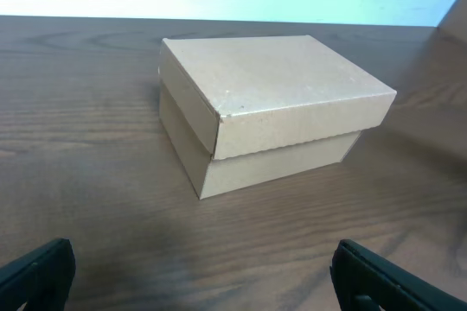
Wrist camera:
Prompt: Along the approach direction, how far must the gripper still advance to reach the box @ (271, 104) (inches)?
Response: Roughly 6 inches

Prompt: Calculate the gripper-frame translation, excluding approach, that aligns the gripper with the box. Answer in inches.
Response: 2 inches right, 0 inches up

